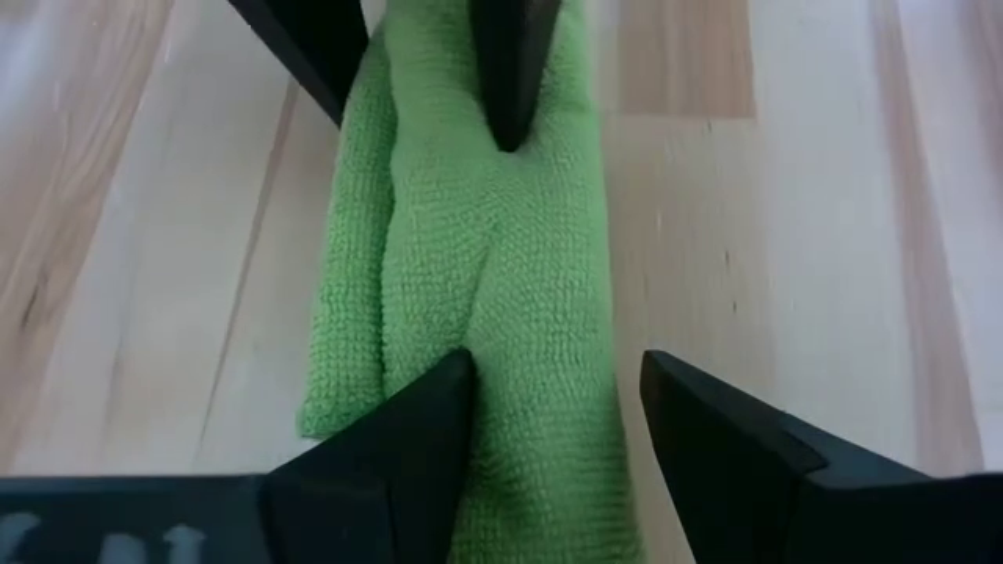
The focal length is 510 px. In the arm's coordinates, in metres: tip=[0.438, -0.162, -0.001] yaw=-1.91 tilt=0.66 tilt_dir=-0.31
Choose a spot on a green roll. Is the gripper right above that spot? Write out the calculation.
Green roll: at (494, 298)
Where the gripper would land: (552, 375)
Error right in the picture ≈ -0.012 m
Error up in the picture ≈ 0.014 m
Picture right, in the arm's axes = (cos(yaw), sin(yaw)) = (cos(-1.91), sin(-1.91)) = (-0.333, -0.943)
Picture up, in the arm's axes = (-sin(yaw), cos(yaw)) = (0.943, -0.333)
Move = error right * picture right + error up * picture up = -0.012 * (-0.333, -0.943) + 0.014 * (0.943, -0.333) = (0.017, 0.007) m
Target = tip + move = (0.438, -0.162) + (0.017, 0.007) = (0.455, -0.155) m
Distance to move = sqrt(0.017^2 + 0.007^2) = 0.018 m
Lined up (within 0.02 m)? 0.018 < 0.02, so yes
